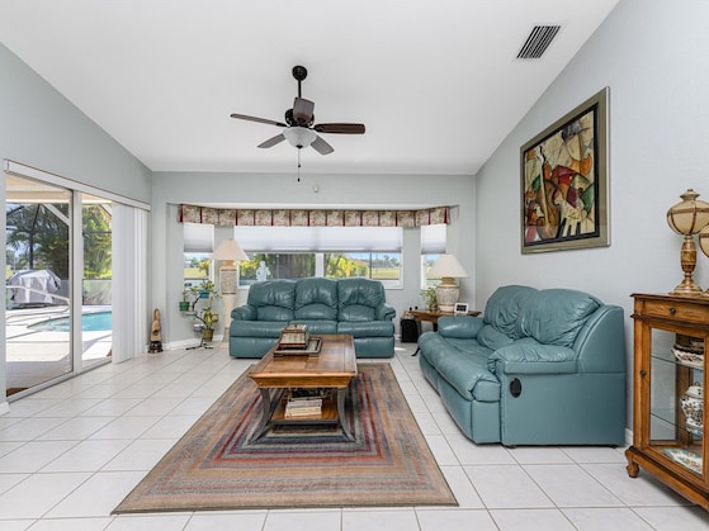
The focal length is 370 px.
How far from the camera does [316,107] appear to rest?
12.8 ft

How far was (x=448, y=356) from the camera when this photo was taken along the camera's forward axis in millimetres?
3000

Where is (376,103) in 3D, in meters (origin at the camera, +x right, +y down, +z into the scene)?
(0.23, -1.71, 3.88)

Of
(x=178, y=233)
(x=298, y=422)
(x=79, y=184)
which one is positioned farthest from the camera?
(x=178, y=233)

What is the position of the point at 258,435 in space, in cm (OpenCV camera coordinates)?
(-67, 118, 255)

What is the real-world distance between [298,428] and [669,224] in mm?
2671

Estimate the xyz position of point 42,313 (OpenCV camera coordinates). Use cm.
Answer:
(-309, 48, 365)

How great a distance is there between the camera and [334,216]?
19.9 ft

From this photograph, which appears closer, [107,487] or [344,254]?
[107,487]

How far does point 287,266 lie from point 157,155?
2526 mm

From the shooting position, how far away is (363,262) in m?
6.34

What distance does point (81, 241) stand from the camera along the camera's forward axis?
4106 millimetres

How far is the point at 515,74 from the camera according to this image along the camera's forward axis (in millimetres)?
3399

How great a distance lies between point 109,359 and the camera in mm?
4675

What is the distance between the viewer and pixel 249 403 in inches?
127

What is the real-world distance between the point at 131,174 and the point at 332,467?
4.59 metres

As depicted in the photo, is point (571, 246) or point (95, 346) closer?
point (571, 246)

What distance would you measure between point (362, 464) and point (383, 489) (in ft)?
0.94

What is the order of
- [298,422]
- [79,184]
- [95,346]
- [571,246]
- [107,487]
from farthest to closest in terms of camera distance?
[95,346]
[79,184]
[571,246]
[298,422]
[107,487]

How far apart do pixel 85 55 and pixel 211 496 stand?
3.60 meters

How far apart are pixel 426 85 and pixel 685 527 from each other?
3.62 meters

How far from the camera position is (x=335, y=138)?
456cm

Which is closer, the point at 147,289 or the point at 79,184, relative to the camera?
the point at 79,184
